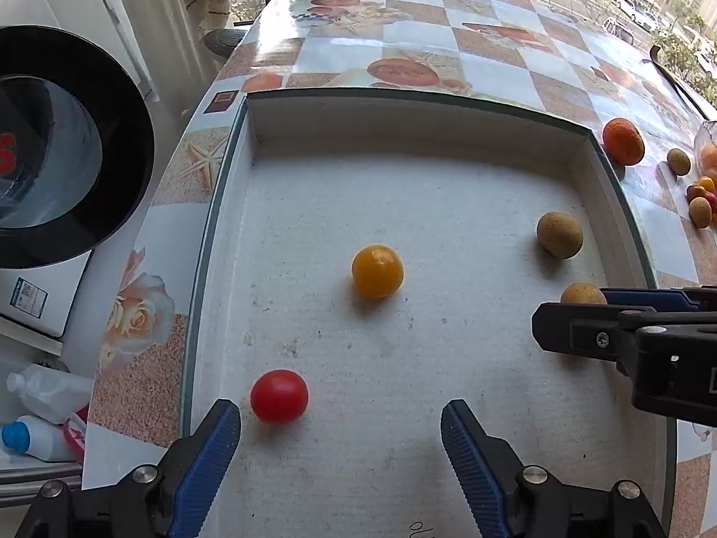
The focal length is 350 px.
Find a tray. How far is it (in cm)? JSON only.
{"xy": [338, 511], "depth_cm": 12.3}
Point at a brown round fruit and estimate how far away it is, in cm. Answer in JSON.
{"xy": [560, 234], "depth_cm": 14.2}
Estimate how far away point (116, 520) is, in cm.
5.4
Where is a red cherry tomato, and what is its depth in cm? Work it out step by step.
Pixel: (279, 397)
Opposite edges: (250, 396), (307, 396)
Size in the image = 307 - 250 = 57 px
Physical size ~ 2.2 cm
Depth = focal length * physical size / size in the image = 350 * 2.2 / 57 = 13.5 cm
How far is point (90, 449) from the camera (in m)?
0.134
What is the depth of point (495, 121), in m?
0.164
